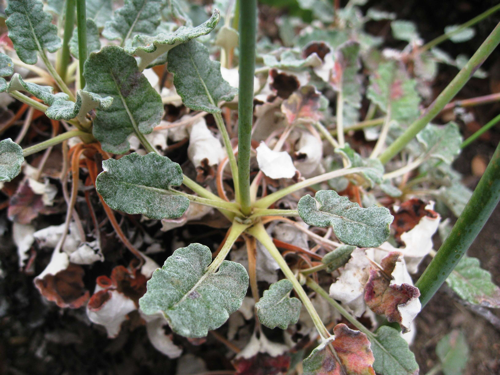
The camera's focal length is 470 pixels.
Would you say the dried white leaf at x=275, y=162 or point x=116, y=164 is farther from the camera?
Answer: The dried white leaf at x=275, y=162
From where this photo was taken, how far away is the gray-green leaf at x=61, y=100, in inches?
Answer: Around 6.1 inches
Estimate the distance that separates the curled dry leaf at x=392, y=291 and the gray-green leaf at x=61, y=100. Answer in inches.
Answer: Around 5.1 inches
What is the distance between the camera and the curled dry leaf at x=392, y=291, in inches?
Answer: Around 6.2 inches
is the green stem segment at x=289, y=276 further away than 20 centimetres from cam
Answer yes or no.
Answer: No
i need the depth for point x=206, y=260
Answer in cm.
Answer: Around 14.9 centimetres
